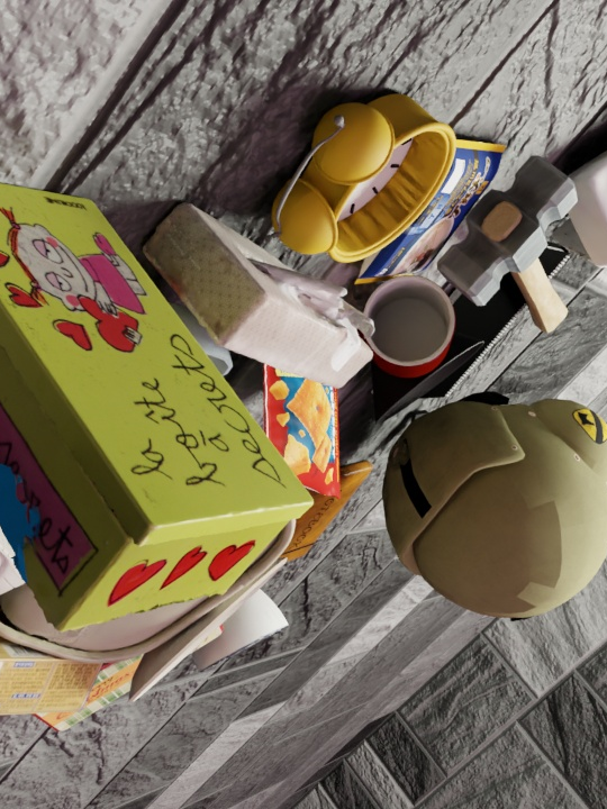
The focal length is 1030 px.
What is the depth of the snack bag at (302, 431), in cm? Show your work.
Endpoints: (310, 379), (314, 493)
True size ≈ 9.2 cm
Size in pixels = sqrt((314 - 310)^2 + (493 - 379)^2) = 114 px
Distance = focal length * true size / size in pixels = 1030 * 9.2 / 114 = 83.1 cm
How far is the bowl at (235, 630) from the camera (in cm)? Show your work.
Endpoints: (193, 662), (277, 606)
True size ≈ 11.5 cm
Size in pixels = sqrt((277 - 193)^2 + (662 - 606)^2) = 101 px
Distance = focal length * true size / size in pixels = 1030 * 11.5 / 101 = 117.3 cm
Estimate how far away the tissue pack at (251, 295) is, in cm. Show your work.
Endpoints: (160, 222), (341, 386)
True size ≈ 16.0 cm
Size in pixels = sqrt((341 - 160)^2 + (386 - 222)^2) = 244 px
Distance = focal length * true size / size in pixels = 1030 * 16.0 / 244 = 67.5 cm
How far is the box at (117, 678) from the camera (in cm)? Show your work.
Endpoints: (52, 729), (218, 627)
True size ≈ 19.8 cm
Size in pixels = sqrt((218 - 52)^2 + (729 - 627)^2) = 195 px
Distance = focal length * true size / size in pixels = 1030 * 19.8 / 195 = 104.6 cm
